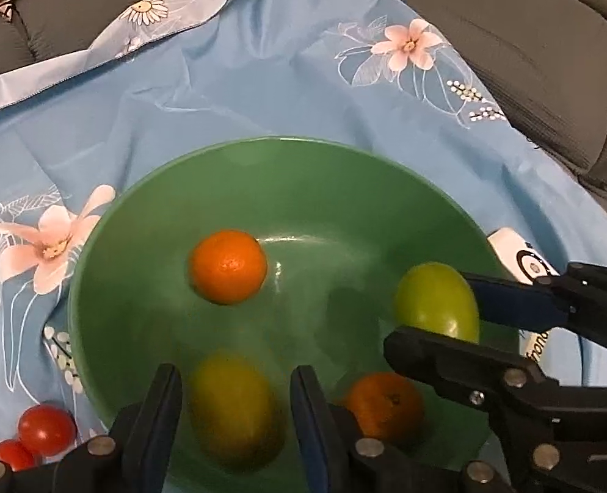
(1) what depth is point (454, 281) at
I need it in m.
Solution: roughly 0.131 meters
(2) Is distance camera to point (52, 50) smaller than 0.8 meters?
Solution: yes
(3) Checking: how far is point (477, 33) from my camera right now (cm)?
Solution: roughly 51.8 centimeters
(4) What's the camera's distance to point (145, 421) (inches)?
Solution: roughly 3.1 inches
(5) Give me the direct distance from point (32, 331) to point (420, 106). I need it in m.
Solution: roughly 0.511 meters
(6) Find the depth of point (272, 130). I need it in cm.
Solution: roughly 38.0 centimeters
